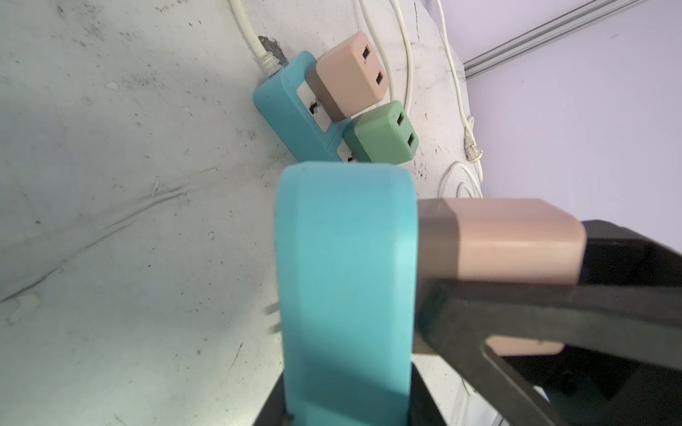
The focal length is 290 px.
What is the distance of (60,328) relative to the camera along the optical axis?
0.397 feet

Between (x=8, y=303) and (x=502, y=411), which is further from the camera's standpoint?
(x=8, y=303)

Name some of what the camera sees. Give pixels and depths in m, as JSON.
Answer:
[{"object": "light-blue socket", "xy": [343, 295], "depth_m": 0.063}, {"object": "pink plug", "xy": [522, 239], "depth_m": 0.073}]

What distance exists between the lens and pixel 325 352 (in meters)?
0.07

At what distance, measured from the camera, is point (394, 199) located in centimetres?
6.2

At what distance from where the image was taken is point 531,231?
0.239 ft

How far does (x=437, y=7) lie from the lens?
0.57 metres

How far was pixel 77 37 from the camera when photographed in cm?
14.0

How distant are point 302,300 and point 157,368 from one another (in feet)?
0.41

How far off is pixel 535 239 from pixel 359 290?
0.05m

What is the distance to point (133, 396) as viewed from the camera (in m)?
0.14

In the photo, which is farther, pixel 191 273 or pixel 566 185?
pixel 566 185

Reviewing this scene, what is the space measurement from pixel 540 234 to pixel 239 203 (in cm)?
16.6

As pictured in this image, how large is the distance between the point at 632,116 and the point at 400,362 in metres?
0.79

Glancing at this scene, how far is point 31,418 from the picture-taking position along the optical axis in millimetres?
111

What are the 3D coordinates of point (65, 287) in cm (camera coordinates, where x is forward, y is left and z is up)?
(12.4, 11.4, -2.9)

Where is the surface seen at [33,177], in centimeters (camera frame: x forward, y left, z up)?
(12.2, 12.5, 1.3)

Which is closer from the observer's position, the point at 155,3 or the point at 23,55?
the point at 23,55
